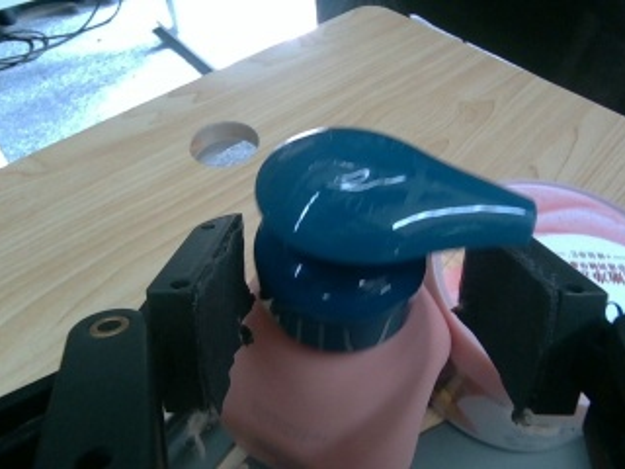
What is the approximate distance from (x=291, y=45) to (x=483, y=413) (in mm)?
347

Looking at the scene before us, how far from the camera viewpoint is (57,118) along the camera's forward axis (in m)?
1.28

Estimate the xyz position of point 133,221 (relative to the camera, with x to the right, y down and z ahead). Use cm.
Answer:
(-11.1, -0.8, 26.4)

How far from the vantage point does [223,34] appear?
1549 mm

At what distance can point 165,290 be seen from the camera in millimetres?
71

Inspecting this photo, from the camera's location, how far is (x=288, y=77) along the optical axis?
0.36 meters

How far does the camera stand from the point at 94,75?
1.42 m

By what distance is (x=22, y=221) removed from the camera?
26.5 centimetres

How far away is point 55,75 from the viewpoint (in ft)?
4.67

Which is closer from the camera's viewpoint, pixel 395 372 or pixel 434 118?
pixel 395 372

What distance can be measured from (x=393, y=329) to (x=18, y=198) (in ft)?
0.90

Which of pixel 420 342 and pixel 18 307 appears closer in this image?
pixel 420 342

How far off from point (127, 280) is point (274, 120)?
0.530ft

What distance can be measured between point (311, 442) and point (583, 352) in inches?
2.90

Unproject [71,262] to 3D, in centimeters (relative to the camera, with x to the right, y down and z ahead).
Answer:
(-13.9, 1.6, 24.5)

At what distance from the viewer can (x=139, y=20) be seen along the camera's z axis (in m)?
1.65

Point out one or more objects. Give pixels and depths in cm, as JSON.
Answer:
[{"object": "pink pump bottle", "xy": [333, 391], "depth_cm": 11.3}]

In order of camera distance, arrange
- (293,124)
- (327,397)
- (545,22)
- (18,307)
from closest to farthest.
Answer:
1. (327,397)
2. (18,307)
3. (293,124)
4. (545,22)
